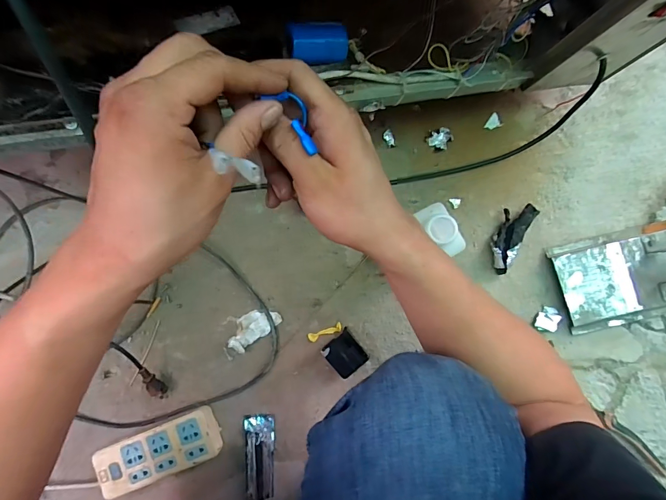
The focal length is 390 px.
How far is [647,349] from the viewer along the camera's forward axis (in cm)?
63.4

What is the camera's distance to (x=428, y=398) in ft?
0.811

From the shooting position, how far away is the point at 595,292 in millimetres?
625

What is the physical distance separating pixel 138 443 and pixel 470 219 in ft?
2.122

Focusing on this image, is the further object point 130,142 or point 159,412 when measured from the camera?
point 159,412

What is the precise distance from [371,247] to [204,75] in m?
0.143

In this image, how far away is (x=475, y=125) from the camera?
0.690 m

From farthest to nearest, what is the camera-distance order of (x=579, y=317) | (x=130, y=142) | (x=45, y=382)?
(x=579, y=317), (x=45, y=382), (x=130, y=142)

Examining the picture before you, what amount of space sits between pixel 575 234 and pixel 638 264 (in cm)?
10.1

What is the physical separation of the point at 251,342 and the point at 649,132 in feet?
2.572

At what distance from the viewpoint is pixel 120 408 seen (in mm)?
634

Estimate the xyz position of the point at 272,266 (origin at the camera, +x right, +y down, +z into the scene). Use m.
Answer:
(-0.103, 0.029, 0.662)

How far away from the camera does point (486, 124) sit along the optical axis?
68.9 cm

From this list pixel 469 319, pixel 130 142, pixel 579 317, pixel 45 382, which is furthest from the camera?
pixel 579 317

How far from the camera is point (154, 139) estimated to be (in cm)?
18.5

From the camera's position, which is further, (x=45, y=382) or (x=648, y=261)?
(x=648, y=261)

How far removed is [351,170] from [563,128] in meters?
0.612

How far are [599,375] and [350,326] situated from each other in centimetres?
41.4

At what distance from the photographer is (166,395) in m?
0.635

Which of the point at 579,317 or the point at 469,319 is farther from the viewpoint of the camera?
the point at 579,317

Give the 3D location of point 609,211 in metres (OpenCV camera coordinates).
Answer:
(0.482, -0.066, 0.673)

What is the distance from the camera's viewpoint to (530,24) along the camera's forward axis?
617mm

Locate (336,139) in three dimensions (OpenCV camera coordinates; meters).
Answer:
(0.002, -0.069, 0.243)
